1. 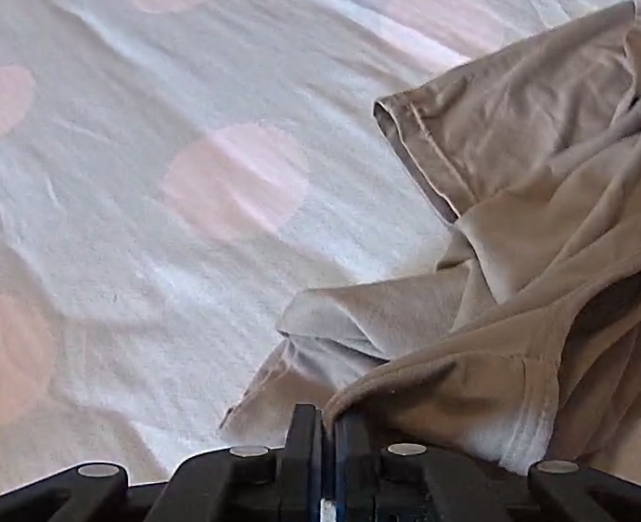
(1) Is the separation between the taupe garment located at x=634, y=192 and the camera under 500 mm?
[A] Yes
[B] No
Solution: A
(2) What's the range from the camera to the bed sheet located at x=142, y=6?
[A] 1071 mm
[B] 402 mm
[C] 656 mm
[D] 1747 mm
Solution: B
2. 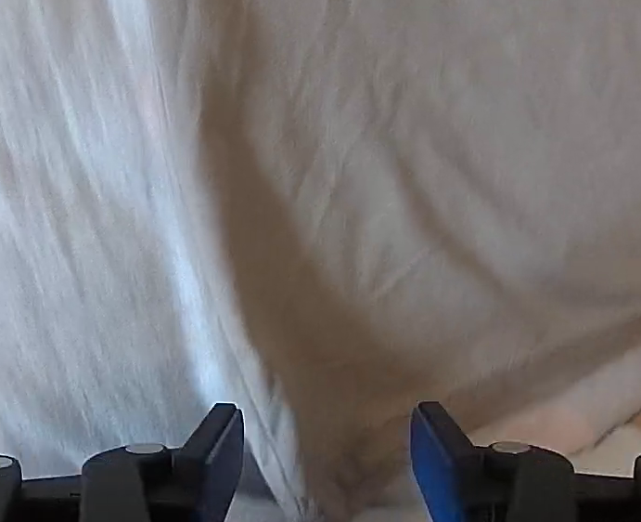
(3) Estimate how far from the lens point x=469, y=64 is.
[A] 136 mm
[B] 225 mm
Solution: B
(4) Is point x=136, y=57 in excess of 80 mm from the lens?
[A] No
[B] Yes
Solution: B
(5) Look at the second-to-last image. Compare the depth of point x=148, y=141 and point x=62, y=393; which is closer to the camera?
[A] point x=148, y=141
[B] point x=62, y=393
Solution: B
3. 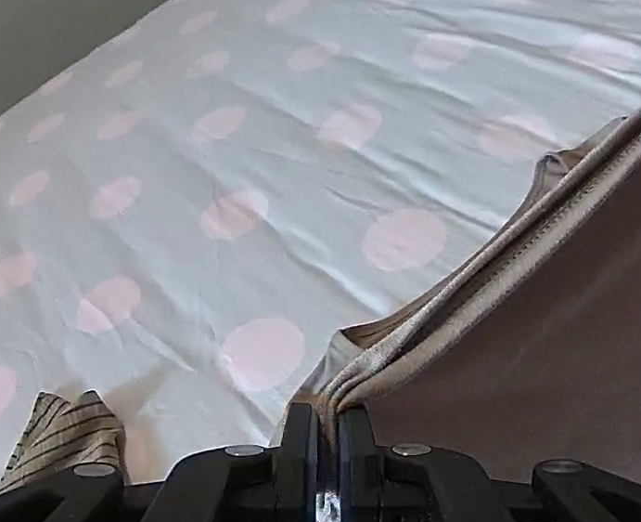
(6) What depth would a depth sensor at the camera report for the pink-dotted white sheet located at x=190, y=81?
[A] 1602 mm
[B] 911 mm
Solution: B
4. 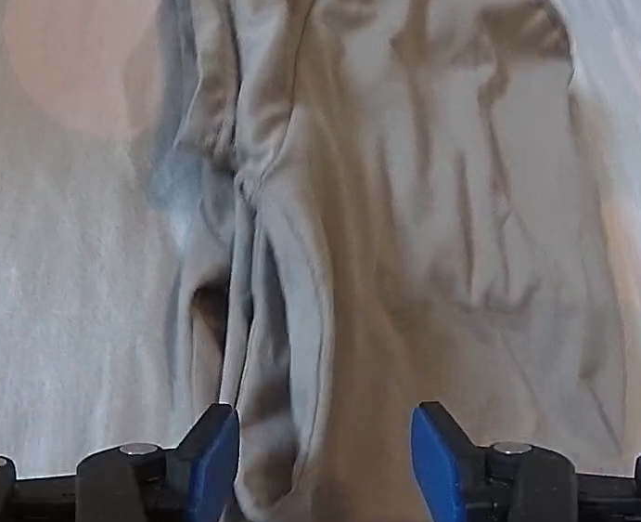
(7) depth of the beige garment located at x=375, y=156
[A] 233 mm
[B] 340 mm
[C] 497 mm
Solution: A
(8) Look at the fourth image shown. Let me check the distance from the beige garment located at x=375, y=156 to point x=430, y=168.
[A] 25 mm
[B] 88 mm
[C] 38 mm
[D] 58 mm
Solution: A
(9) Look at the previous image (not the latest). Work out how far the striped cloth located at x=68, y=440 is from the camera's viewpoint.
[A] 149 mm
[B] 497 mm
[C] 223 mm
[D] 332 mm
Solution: B
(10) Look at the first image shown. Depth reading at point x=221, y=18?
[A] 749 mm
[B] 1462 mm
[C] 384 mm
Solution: C
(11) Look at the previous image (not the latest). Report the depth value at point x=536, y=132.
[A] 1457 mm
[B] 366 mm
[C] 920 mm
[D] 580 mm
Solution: D
